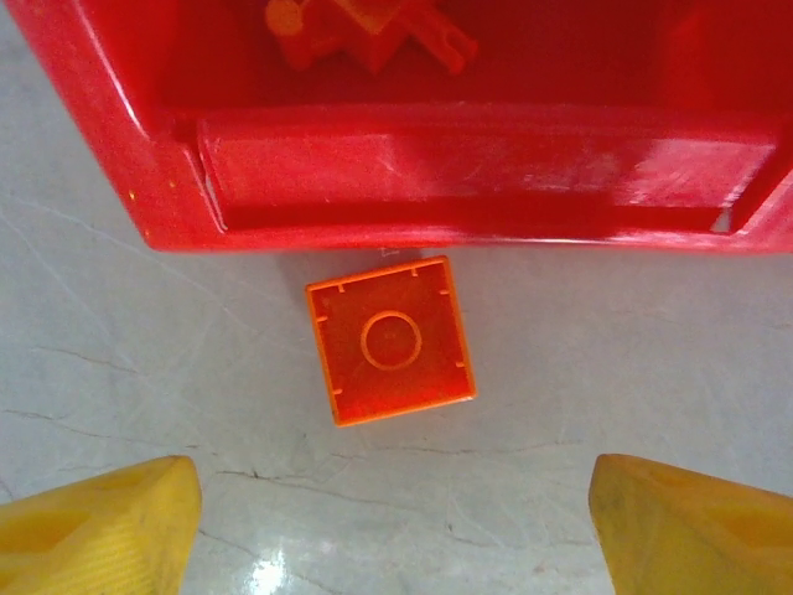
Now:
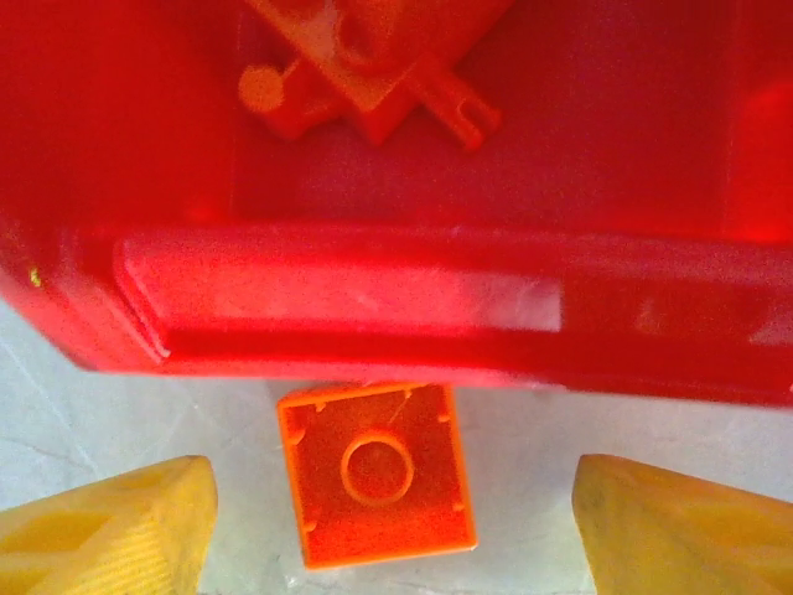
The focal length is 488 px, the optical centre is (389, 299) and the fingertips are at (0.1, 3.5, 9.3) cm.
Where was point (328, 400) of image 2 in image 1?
[348, 281]
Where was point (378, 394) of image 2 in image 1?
[390, 274]
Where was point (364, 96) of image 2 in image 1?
[370, 22]
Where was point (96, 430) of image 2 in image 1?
[135, 337]
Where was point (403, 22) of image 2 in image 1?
out of view
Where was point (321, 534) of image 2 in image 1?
[346, 398]
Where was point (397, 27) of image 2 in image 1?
out of view
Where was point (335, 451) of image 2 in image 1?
[355, 327]
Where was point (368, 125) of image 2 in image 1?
[371, 51]
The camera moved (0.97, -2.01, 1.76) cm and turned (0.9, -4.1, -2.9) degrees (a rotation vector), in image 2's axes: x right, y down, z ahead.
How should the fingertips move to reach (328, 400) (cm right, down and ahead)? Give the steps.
In image 1: (348, 281)
Lens distortion: small
Corrected for the turn = (348, 281) rotated by (-0.9, 4.1, 2.9) degrees = (384, 288)
Disparity in y = 288 − 400 = -112 px
Pixels from centre = 288 − 299 = -11 px
Depth = (focal length × move down − pixels from centre × move ahead) / disparity = (488 × (-2.01) − (-11) × 1.76) / (-112) = (-980.88 − (-19.36)) / (-112) = -961.52 / (-112) = 8.6 cm
Right of the camera = (x − centre x) × depth / focal length = (328 − 389) × 8.6 / 488 = -1.1 cm
Down from the camera = (y − centre y) × depth / focal length = (400 − 299) × 8.6 / 488 = 1.8 cm
From the fingertips = (right, down, depth) − fingertips = (-1.1, 1.8, 8.6) − (0.1, 3.5, 9.3) = (-1.2, -1.7, -0.7) cm
Between the fingers? no
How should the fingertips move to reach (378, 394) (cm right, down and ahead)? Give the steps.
In image 1: (390, 274)
Lens distortion: small
Corrected for the turn = (390, 274) rotated by (-0.9, 4.1, 2.9) degrees = (426, 283)
Disparity in y = 283 − 394 = -111 px
Pixels from centre = 283 − 299 = -16 px
Depth = (focal length × move down − pixels from centre × move ahead) / disparity = (488 × (-2.01) − (-16) × 1.76) / (-111) = (-980.88 − (-28.16)) / (-111) = -952.72 / (-111) = 8.6 cm
Right of the camera = (x − centre x) × depth / focal length = (378 − 389) × 8.6 / 488 = -0.2 cm
Down from the camera = (y − centre y) × depth / focal length = (394 − 299) × 8.6 / 488 = 1.7 cm
From the fingertips = (right, down, depth) − fingertips = (-0.2, 1.7, 8.6) − (0.1, 3.5, 9.3) = (-0.3, -1.8, -0.7) cm
Between the fingers? no
